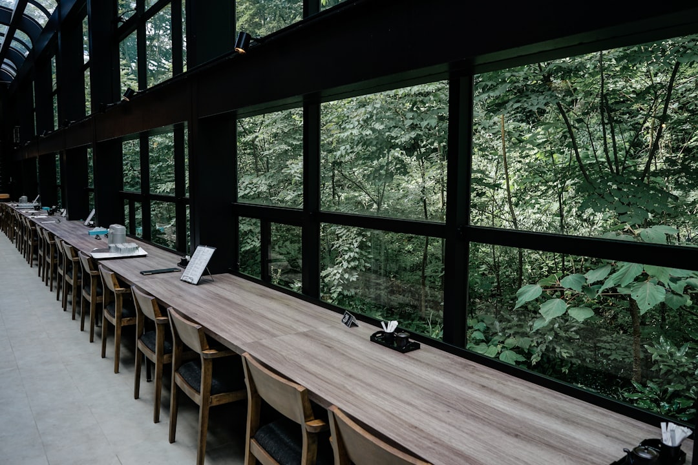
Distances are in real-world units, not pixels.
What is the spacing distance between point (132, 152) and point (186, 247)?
2655 millimetres

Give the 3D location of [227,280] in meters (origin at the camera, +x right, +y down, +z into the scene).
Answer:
(-1.04, 0.41, 4.06)

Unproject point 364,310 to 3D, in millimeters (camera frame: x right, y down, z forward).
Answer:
(99, 508, 3072)

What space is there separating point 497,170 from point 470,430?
124 centimetres

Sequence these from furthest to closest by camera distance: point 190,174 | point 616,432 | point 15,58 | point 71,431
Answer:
point 15,58
point 190,174
point 71,431
point 616,432

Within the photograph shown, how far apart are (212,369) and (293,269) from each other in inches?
47.0

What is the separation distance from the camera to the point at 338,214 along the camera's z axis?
3.15m

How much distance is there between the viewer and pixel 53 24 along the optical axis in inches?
368

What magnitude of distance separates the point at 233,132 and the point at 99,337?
231 cm

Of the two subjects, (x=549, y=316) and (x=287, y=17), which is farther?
(x=287, y=17)

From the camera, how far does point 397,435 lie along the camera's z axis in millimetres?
1547

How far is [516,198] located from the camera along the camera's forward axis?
221 centimetres

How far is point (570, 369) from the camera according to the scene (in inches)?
79.0

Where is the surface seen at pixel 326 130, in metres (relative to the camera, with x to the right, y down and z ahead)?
(-0.16, -0.72, 3.33)

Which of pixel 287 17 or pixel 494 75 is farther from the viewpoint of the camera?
pixel 287 17

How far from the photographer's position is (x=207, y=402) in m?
2.38

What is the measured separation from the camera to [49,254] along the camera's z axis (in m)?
6.36

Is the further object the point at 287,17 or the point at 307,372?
the point at 287,17

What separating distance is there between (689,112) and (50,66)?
1349cm

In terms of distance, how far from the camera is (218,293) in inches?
140

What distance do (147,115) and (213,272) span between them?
2.19m

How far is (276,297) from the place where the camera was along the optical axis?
11.3 ft

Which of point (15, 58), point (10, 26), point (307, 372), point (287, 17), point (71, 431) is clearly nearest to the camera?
point (307, 372)
